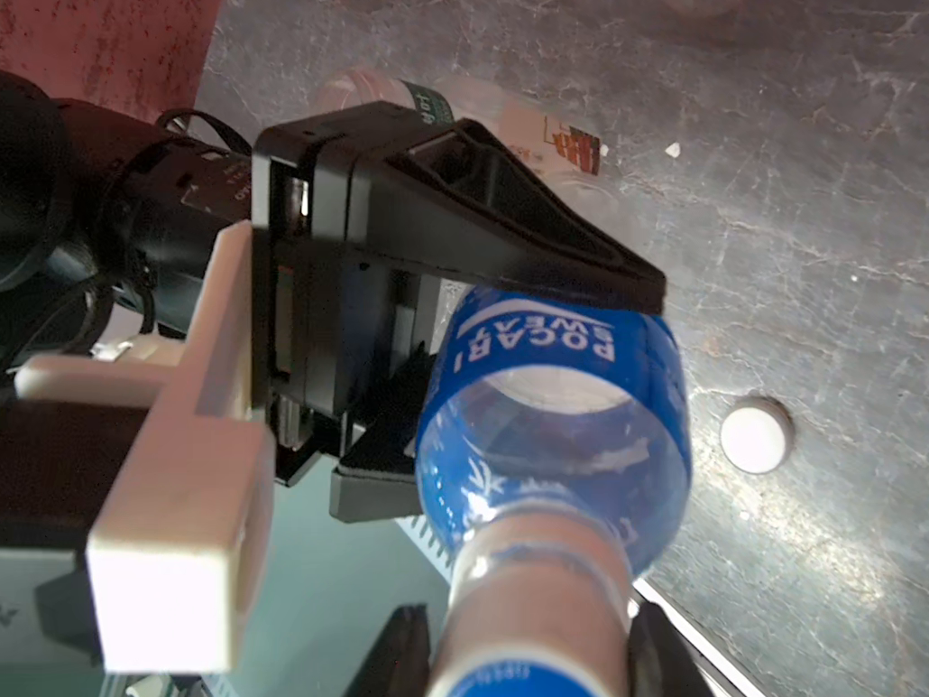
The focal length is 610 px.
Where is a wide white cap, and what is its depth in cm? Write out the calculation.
Pixel: (529, 673)
Endpoints: (433, 670), (627, 670)
Apparent span = 627 - 433 = 194 px
True span ≈ 2.6 cm
Distance = focal length * true span / apparent span = 610 * 2.6 / 194 = 8.2 cm
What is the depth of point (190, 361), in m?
0.118
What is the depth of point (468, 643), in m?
0.080
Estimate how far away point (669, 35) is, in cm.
38.2
